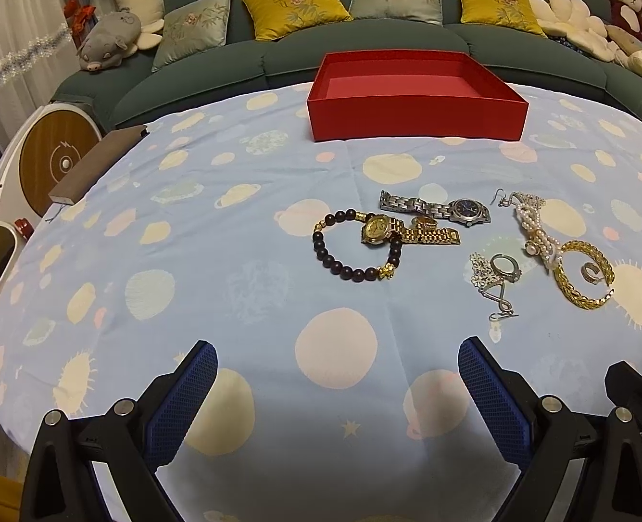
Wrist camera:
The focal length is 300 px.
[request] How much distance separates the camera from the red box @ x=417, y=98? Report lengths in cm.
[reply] 25.1 centimeters.
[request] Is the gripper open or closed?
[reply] It is open.
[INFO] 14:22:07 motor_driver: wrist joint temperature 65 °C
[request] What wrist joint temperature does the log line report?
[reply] The log line reports a wrist joint temperature of 65 °C.
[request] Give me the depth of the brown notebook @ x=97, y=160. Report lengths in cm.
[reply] 40.9 centimeters.
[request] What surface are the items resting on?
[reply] They are resting on a light blue cloth with a pattern of pale shapes.
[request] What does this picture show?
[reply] Bracelets, watches and other jewellery lie on a patterned light blue cloth near an open red box, with a green sofa behind and gripper jaws in the foreground.
